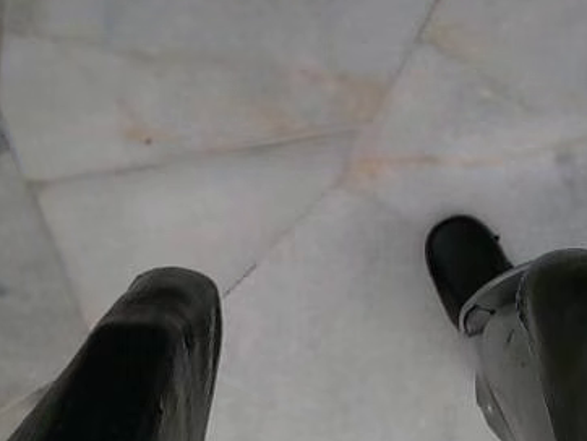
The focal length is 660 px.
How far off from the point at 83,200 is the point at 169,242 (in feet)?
0.32

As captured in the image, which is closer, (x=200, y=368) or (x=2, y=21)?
(x=200, y=368)

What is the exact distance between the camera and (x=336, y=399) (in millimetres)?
644

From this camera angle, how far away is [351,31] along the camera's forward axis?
618 mm

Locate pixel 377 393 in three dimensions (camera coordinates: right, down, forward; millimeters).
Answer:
(82, 169, 636)

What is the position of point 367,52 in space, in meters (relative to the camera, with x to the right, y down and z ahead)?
(0.069, -0.154, 0.617)

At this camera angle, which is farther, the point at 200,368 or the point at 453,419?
the point at 453,419

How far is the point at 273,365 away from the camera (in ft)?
2.15

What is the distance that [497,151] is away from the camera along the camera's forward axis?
608 millimetres

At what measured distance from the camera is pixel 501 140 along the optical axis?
607 mm

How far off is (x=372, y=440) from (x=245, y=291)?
192 millimetres

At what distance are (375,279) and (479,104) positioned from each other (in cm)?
18.9

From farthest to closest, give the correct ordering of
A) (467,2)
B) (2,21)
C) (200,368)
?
(2,21) → (467,2) → (200,368)

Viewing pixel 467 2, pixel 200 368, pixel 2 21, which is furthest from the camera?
pixel 2 21

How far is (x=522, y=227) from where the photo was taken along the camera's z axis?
610 millimetres

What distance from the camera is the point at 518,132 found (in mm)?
605

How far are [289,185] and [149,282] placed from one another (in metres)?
0.55

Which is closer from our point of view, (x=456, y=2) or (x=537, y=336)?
(x=537, y=336)

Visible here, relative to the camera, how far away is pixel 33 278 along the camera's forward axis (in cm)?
69.0

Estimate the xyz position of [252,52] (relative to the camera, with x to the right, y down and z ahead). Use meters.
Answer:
(-0.038, -0.157, 0.633)

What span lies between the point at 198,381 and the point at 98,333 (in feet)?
0.05

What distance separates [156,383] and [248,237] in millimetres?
582

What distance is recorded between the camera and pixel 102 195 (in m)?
0.67
